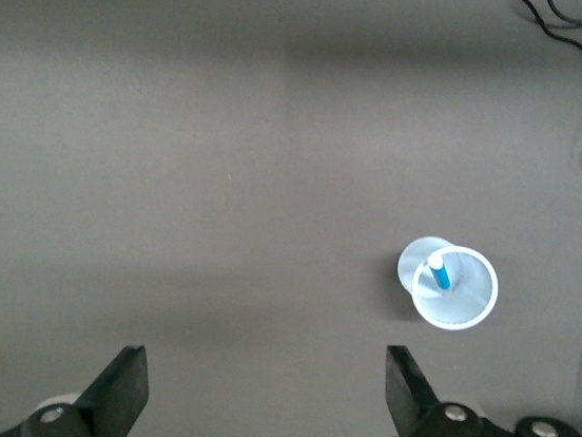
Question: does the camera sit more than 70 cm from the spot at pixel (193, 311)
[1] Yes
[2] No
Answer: 2

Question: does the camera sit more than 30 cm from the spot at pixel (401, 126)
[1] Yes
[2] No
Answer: 1

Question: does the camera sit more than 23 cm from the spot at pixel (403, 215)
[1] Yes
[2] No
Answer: 1

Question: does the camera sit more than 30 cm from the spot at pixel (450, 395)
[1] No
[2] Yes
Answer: 2

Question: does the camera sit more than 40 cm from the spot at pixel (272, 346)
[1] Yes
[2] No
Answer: 1

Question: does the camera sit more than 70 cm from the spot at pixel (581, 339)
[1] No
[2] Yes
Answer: 1

